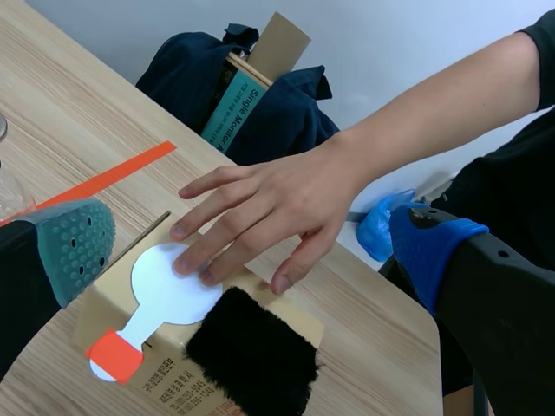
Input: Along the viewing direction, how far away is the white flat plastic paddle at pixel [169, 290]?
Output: About 0.249 metres.
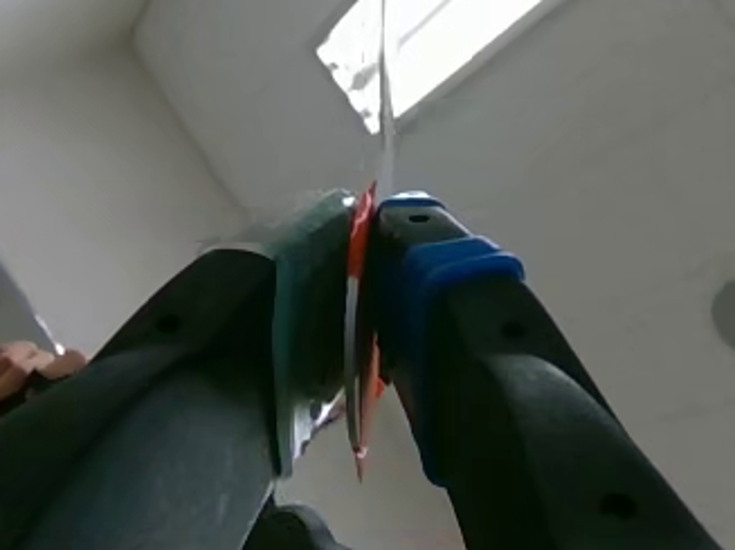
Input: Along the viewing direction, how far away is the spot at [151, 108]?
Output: About 2.549 metres.
